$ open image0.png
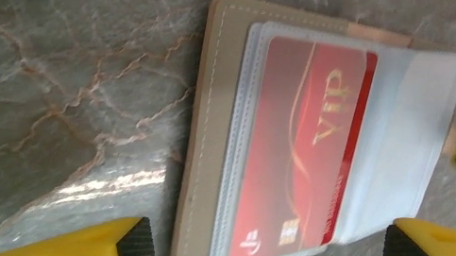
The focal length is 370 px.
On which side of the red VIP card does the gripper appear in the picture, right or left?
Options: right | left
left
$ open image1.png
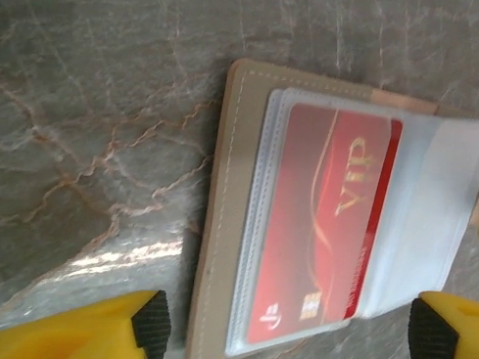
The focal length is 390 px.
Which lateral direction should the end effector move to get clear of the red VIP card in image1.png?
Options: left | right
left
